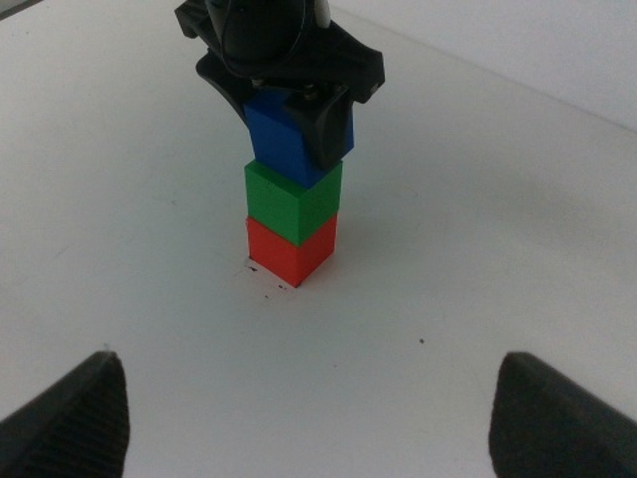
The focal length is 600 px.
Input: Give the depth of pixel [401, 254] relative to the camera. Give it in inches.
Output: Estimated at 19.8 in.
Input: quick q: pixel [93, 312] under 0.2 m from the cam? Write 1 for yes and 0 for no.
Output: 0
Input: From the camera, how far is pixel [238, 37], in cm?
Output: Roughly 30.9 cm from the viewpoint.
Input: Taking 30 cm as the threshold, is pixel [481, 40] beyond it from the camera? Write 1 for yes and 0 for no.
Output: 1
